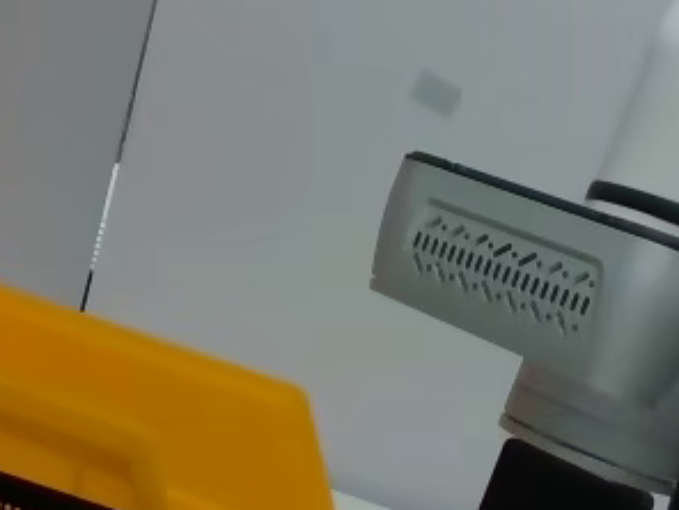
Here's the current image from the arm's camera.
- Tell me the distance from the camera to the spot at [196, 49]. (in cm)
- 92.6 cm
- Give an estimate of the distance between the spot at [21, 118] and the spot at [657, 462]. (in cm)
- 47.9 cm
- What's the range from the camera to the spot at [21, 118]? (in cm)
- 80.6 cm
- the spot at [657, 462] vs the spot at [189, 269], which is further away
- the spot at [189, 269]
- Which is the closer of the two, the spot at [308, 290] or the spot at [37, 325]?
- the spot at [37, 325]
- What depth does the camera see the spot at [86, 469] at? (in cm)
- 47.0 cm
